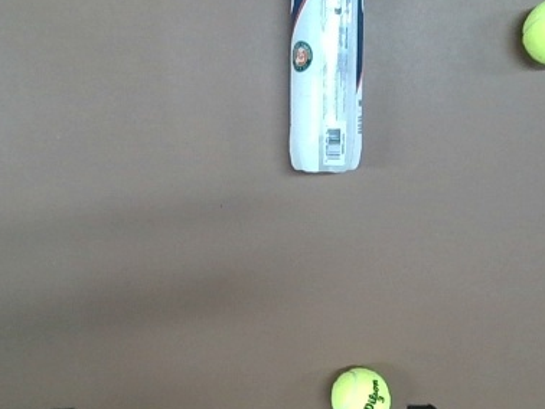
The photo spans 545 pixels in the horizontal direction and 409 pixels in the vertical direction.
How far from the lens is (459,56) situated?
1.979 feet

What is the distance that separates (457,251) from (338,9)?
0.305 meters

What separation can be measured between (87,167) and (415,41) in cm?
39.1

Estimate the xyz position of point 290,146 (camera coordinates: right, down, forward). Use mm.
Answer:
(20, -65, 626)

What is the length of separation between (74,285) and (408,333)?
0.402 metres

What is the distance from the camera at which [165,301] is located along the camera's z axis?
66.3cm

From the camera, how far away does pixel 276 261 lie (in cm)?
65.1

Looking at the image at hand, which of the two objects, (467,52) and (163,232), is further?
(163,232)

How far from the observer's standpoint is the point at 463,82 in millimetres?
608

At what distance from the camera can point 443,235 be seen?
2.098ft

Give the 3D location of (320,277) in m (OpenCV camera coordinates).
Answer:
(0.057, 0.086, 0.653)

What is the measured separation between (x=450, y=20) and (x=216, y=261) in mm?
372

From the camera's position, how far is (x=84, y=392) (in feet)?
2.255

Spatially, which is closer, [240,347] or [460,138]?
[460,138]

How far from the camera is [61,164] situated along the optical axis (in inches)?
25.02

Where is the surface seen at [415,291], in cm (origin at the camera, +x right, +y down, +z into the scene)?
(16.9, 10.3, 65.3)

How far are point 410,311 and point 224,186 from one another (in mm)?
264

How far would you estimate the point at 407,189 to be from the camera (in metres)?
0.632

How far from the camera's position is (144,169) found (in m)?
0.635

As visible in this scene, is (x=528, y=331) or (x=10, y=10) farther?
(x=528, y=331)

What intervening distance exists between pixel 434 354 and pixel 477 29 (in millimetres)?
378
